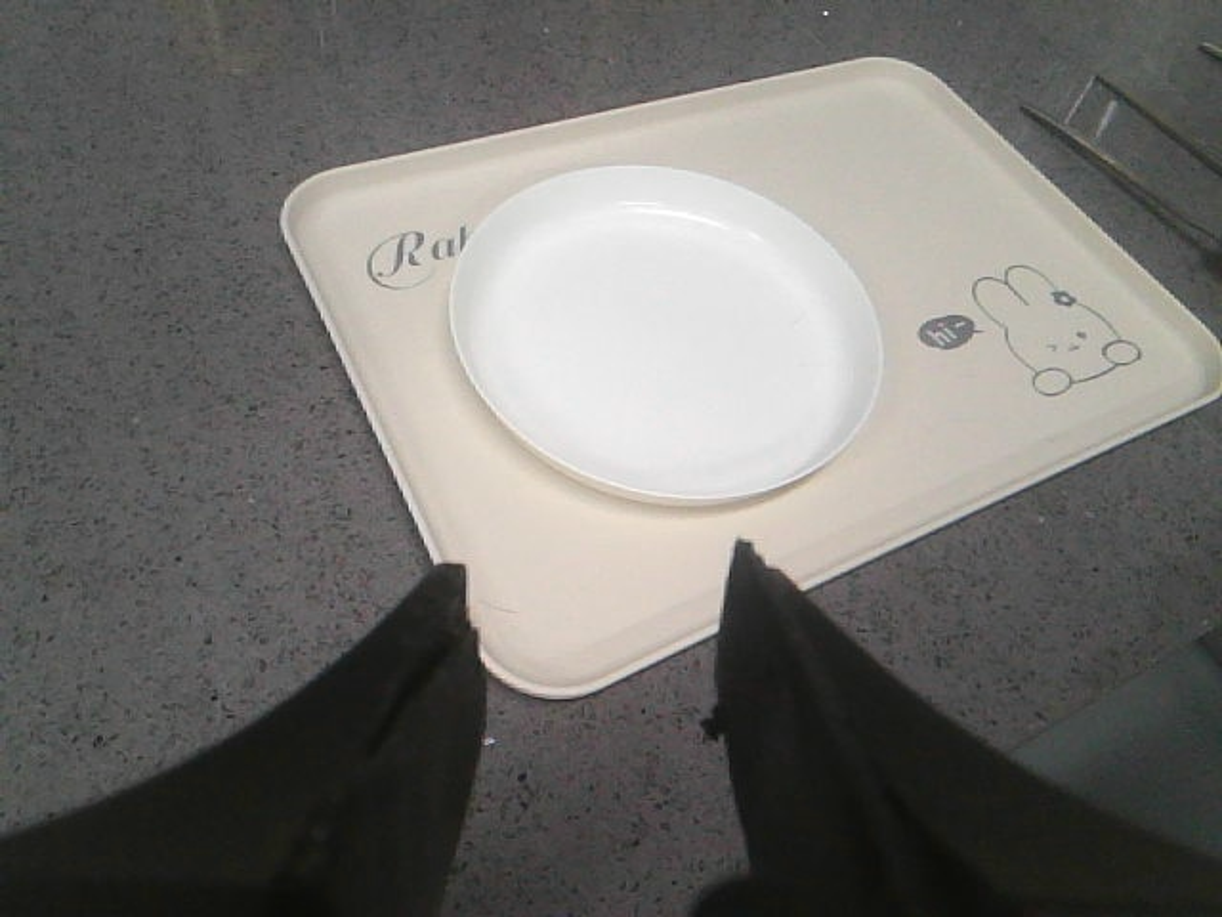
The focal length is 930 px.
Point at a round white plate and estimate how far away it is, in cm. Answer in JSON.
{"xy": [669, 335], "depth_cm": 40.4}
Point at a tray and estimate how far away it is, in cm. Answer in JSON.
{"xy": [1037, 352], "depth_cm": 43.1}
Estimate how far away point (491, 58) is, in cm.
51.2
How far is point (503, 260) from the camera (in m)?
0.411
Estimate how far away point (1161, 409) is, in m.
0.420
